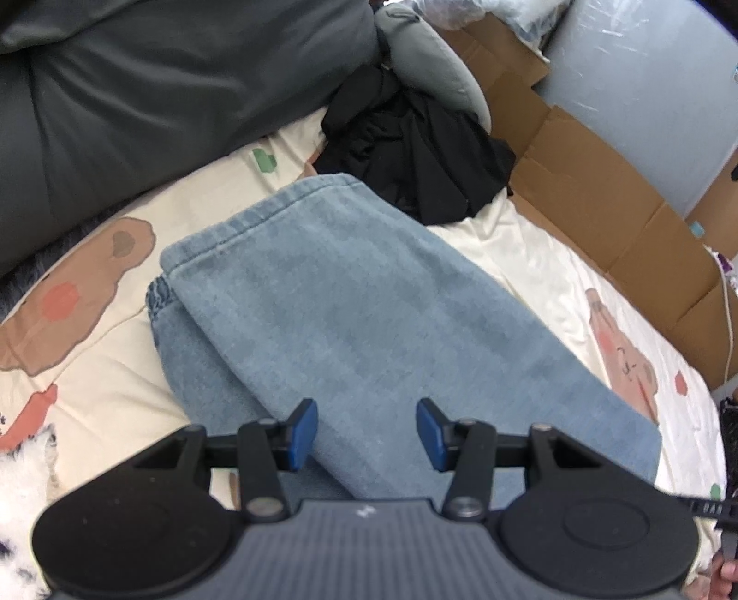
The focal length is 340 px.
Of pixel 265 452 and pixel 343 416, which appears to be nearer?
pixel 265 452

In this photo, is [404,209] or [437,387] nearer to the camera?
[437,387]

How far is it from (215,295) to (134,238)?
150mm

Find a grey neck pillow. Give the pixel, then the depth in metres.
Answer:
[424,60], 0.360 metres

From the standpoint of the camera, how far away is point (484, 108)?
41.5cm

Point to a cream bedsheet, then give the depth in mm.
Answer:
(530,259), 453 mm

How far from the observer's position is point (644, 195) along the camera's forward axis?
1.574 feet

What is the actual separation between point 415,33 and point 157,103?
347 mm

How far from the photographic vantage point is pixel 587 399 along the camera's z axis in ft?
0.96

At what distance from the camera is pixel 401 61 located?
1.216 ft

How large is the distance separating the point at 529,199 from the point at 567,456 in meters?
0.71

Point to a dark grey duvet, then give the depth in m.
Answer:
(161, 79), 0.210 m

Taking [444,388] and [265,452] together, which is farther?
[444,388]

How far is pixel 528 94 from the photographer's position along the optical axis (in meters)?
0.51

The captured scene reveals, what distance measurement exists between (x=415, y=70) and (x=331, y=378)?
0.43 meters

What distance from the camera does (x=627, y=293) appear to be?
1.936ft

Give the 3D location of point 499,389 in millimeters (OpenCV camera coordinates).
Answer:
(108, 49, 264)

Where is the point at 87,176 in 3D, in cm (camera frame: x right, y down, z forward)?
(-24.6, -13.4, 20.8)

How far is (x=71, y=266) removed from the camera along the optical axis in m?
0.21

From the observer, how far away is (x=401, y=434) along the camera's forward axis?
205mm
